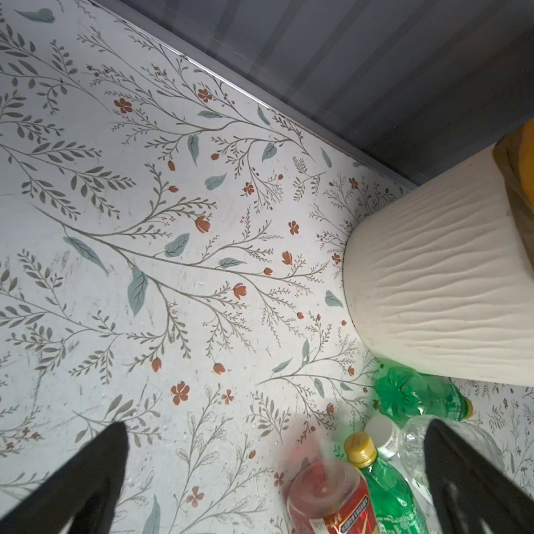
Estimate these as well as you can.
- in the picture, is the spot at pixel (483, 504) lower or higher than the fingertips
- lower
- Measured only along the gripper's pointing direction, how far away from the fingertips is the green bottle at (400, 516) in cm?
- 9.5 centimetres
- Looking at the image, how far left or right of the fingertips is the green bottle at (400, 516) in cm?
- right by 12.4 centimetres
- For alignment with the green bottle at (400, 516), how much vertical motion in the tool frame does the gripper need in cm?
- down by 24.3 centimetres
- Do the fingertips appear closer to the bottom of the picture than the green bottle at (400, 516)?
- no
